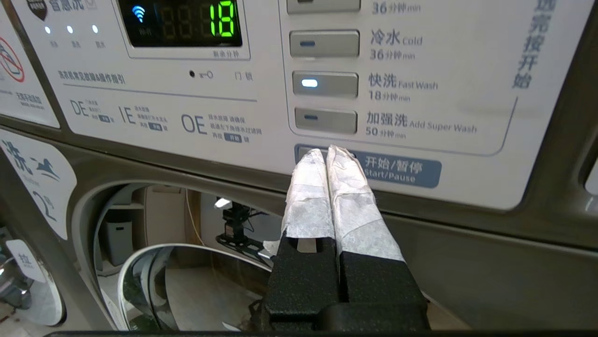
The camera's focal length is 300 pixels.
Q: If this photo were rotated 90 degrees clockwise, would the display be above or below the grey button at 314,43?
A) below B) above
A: B
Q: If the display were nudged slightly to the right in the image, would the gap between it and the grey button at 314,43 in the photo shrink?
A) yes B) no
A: A
